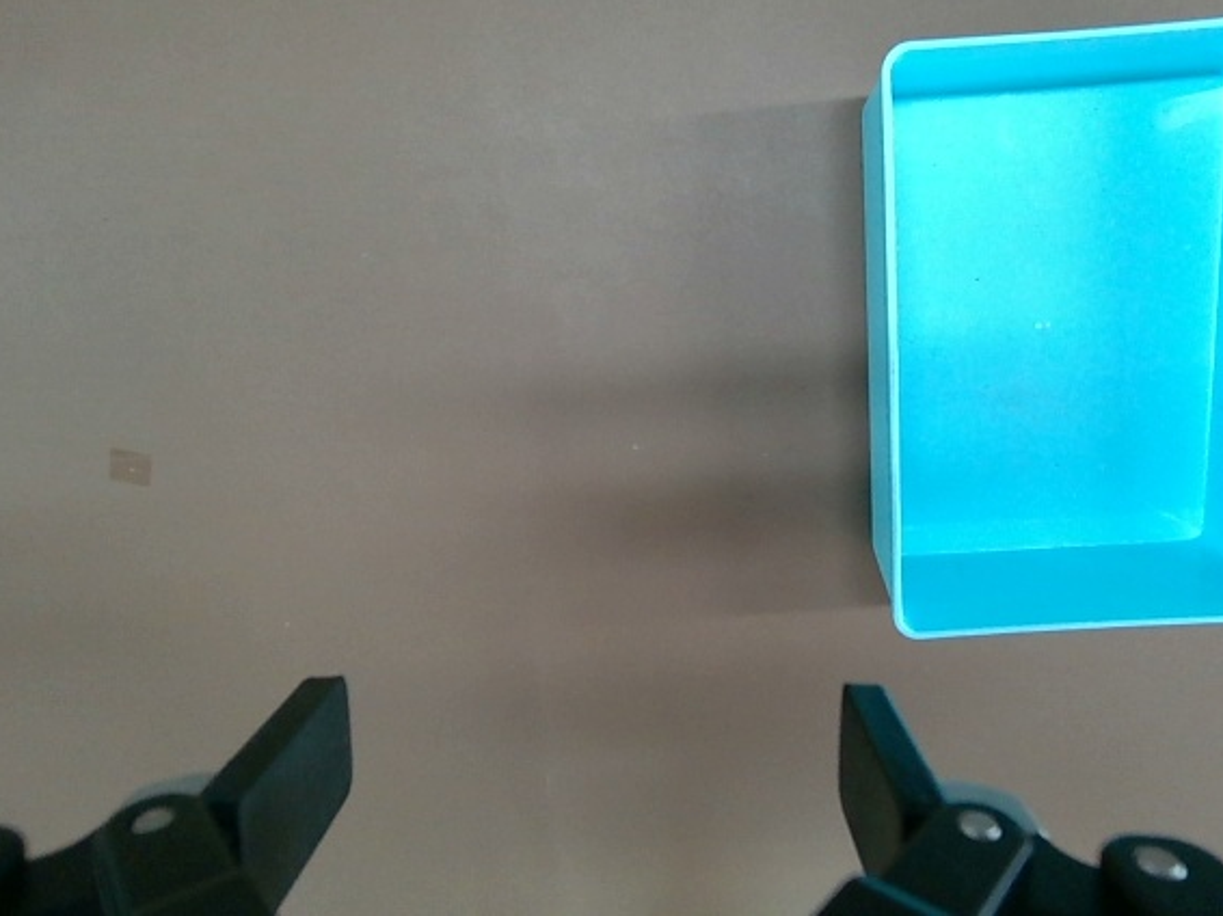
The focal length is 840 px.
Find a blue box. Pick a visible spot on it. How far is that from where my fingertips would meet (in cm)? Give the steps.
Where the fingertips would meet: at (602, 705), depth ≈ 16.4 cm
Blue box: at (1107, 208), depth ≈ 52.3 cm
Ahead = object depth - fingertip depth = 52.3 - 16.4 = 35.9 cm
Right of the fingertips ≈ 29.4 cm
Down from the fingertips ≈ -18.1 cm
Straight-line distance = √(ahead² + right² + down²) = √(35.9² + 29.4² + (-18.1)²) = 49.8 cm
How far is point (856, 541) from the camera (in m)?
0.57
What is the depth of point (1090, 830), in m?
0.60
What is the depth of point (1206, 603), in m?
0.47
